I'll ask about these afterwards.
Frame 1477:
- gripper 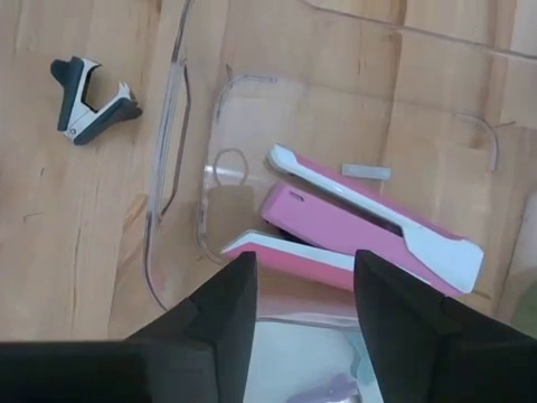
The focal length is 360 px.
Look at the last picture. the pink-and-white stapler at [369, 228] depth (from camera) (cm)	24.5
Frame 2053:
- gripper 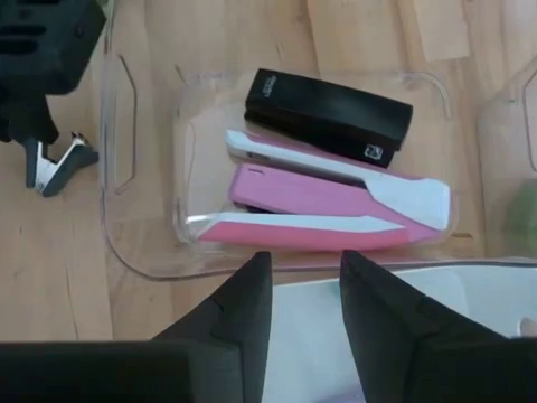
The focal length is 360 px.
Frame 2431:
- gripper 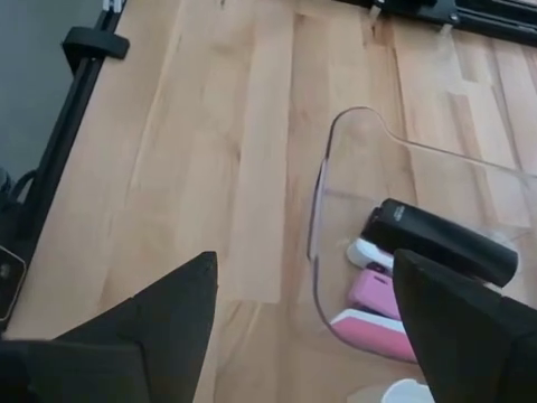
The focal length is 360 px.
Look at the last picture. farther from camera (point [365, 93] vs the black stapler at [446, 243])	point [365, 93]
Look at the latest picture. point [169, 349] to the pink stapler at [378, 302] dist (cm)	24.3
